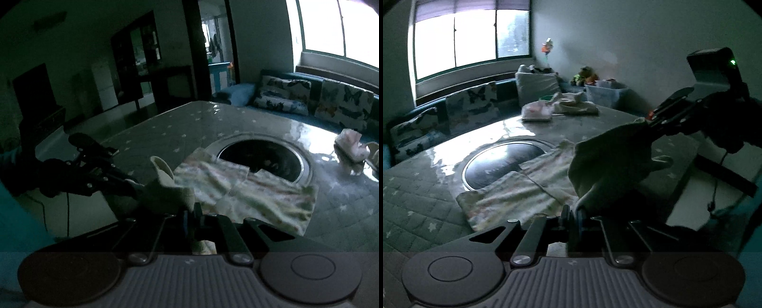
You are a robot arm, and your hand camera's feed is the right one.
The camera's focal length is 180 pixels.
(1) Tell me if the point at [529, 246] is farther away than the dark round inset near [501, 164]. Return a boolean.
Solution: False
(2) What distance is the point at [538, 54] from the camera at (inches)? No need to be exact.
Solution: 100 inches
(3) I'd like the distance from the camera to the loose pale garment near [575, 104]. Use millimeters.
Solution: 777 millimeters
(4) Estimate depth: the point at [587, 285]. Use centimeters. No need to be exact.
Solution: 5 centimeters
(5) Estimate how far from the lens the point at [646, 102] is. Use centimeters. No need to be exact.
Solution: 172 centimeters
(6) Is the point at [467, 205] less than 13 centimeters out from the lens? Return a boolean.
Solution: False
